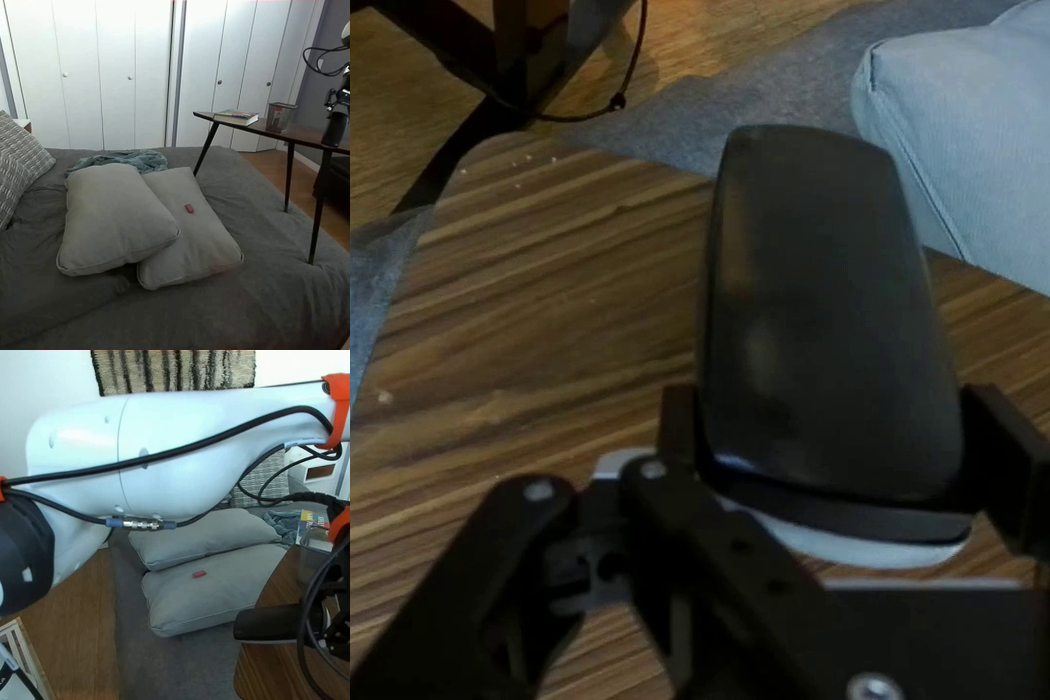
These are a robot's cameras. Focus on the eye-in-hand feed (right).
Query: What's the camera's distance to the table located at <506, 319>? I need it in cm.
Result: Approximately 23.6 cm.
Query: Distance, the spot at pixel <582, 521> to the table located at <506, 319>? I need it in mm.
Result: ~135 mm
